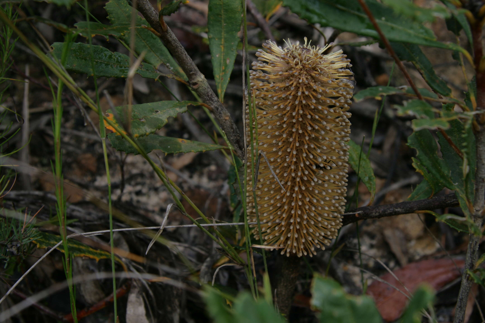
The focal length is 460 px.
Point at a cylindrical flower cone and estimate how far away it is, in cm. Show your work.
Location: (300, 145)
Edges: (298, 256), (306, 39)
Span in pixels = sqrt((306 - 298)**2 + (256 - 39)**2) = 217 px
Actual span ~ 13.1 cm
Distance = focal length * actual span / span in pixels = 460 * 13.1 / 217 = 27.8 cm
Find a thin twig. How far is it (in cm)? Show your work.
Location: (400, 208)
Edges: (342, 218), (457, 199)
Span in pixels = sqrt((457 - 342)**2 + (218 - 199)**2) = 117 px
Actual span ~ 7.3 cm
Distance = focal length * actual span / span in pixels = 460 * 7.3 / 117 = 28.7 cm
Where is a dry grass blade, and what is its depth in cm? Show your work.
Location: (160, 228)
Edges: (146, 254), (172, 204)
Span in pixels = sqrt((172 - 146)**2 + (254 - 204)**2) = 56 px
Actual span ~ 3.5 cm
Distance = focal length * actual span / span in pixels = 460 * 3.5 / 56 = 28.8 cm
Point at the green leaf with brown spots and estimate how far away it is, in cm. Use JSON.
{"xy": [223, 26], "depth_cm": 30.4}
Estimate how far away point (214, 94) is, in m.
0.30
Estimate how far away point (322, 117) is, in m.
0.27
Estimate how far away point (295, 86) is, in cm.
26.7
